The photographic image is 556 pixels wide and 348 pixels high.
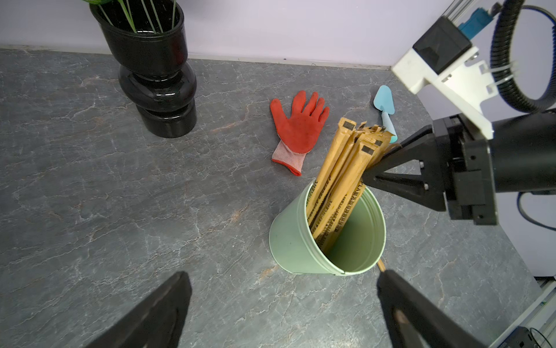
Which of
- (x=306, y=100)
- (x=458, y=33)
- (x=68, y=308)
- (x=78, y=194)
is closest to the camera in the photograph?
(x=458, y=33)

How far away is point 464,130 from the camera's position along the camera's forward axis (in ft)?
0.488

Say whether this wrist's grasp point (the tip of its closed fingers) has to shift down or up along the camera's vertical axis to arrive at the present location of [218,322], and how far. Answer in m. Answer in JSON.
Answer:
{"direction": "down", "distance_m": 0.145}

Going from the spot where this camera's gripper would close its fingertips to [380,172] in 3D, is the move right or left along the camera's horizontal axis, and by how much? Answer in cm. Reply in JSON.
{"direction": "right", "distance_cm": 9.6}

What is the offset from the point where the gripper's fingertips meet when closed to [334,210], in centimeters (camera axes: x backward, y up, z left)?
(-12.9, 0.9, -6.2)

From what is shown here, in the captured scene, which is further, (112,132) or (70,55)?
(70,55)

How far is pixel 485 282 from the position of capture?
1.417ft

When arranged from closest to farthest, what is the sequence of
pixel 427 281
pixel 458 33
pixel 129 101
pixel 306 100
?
1. pixel 458 33
2. pixel 129 101
3. pixel 427 281
4. pixel 306 100

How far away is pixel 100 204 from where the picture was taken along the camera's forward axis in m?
0.287

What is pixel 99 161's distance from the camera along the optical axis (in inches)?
12.21

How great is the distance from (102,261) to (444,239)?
2.122ft

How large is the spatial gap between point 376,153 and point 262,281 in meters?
0.246

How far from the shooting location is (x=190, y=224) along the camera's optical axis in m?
0.310

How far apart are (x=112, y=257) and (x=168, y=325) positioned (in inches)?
10.42

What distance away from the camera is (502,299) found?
1.400ft

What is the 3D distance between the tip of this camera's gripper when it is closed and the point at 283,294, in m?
0.250

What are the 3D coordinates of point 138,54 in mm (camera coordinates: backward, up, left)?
(-227, 128, 165)

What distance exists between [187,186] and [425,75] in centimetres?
33.8

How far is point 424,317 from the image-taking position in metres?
0.066

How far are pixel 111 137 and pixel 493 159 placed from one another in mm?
481

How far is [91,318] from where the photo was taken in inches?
9.33

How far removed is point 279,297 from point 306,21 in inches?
22.93

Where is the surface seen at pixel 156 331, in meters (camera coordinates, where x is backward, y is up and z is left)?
(-0.074, -0.057, 0.047)

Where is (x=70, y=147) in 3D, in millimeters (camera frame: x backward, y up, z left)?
(-306, 35, 330)

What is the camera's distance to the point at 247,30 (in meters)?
0.475

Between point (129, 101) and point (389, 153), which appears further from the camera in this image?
point (129, 101)

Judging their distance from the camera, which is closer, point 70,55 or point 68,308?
point 68,308
